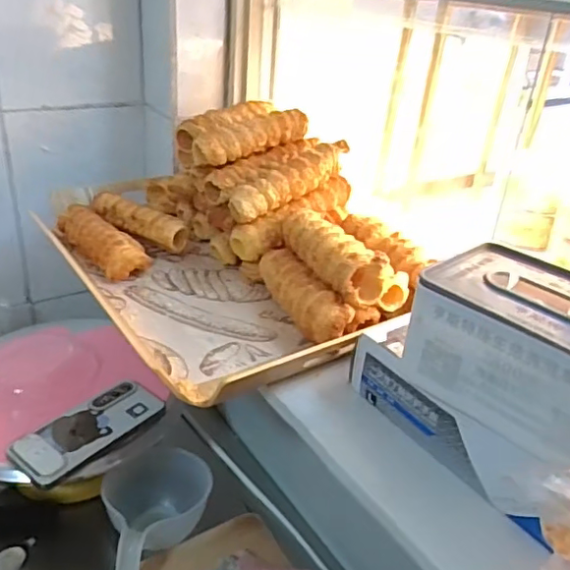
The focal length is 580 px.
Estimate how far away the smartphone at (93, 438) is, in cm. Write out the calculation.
Opposite edges: (13, 475), (158, 397)
Actual size across the line of sight ≈ 18.3 cm
Apparent size = sqrt((158 - 13)^2 + (475 - 397)^2) = 165 px
Distance from the camera = focal length * actual size / apparent size = 580 * 18.3 / 165 = 64.3 cm
